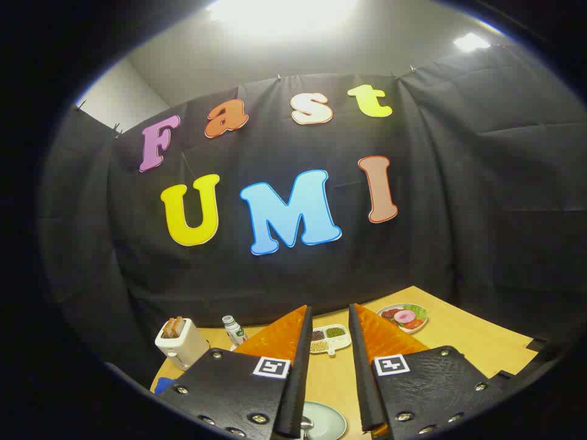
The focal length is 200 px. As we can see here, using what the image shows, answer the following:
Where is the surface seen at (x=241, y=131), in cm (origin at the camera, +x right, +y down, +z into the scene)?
(-16.6, -30.2, 53.4)

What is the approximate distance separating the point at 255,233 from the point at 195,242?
0.18 m

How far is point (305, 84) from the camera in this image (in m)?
0.53

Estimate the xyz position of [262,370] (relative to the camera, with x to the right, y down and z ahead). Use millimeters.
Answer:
(-16, 64, 54)

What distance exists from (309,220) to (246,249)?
19.5cm

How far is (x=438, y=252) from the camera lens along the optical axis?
1.818 ft

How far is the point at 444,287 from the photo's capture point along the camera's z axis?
0.56 m

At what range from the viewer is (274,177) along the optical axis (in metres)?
0.54

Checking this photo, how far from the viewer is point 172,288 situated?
53.0 cm

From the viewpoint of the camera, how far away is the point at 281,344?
81 mm

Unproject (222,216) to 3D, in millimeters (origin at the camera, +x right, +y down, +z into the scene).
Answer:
(-200, -14, 535)

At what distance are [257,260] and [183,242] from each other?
23.3 centimetres

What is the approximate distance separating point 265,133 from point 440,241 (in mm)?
696

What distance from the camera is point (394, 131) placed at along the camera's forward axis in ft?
1.82

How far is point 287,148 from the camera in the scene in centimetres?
53.4

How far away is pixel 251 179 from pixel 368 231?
1.224 ft

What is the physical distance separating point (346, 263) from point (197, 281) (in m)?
0.46

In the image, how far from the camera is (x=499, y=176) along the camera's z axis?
361 millimetres

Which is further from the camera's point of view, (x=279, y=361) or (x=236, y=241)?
(x=236, y=241)

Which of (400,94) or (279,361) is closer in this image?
(279,361)
